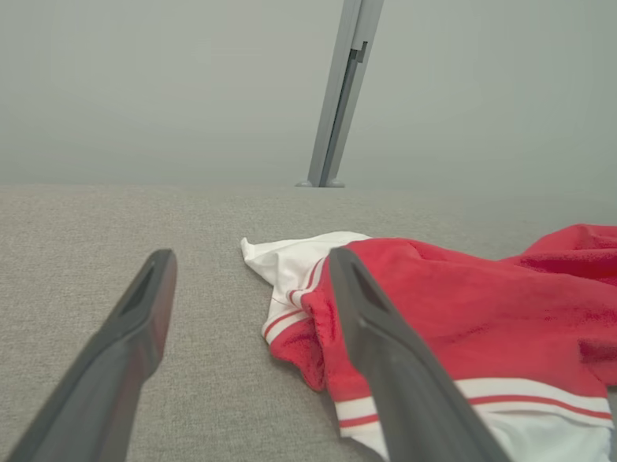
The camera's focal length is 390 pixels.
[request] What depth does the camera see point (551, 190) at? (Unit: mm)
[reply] About 1007 mm.
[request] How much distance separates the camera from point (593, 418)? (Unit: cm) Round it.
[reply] About 23 cm.
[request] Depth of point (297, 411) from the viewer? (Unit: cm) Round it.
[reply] About 21 cm.
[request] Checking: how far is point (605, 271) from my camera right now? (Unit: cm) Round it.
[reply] About 34 cm.
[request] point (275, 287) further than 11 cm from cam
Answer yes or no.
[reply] Yes.
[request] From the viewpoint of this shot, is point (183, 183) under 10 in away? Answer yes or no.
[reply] No.
